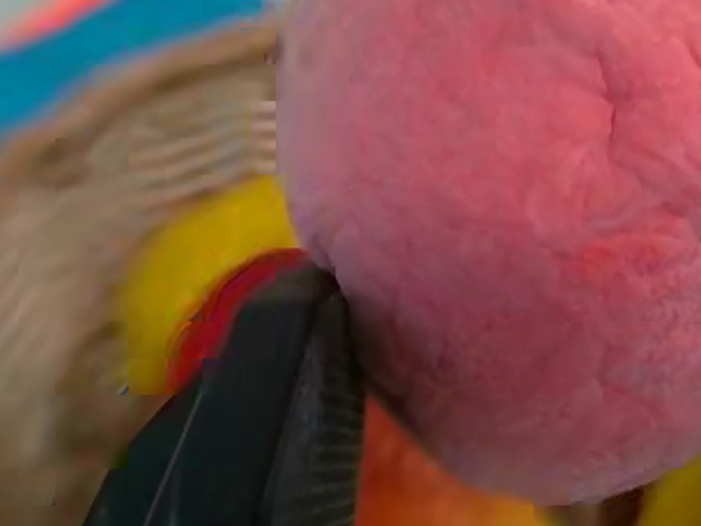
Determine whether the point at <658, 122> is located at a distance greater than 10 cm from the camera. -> No.
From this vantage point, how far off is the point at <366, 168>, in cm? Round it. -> 8 cm.
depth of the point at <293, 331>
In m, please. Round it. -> 0.08 m.
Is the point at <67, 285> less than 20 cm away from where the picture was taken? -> No.
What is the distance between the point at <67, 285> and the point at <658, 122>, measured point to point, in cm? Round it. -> 20 cm.
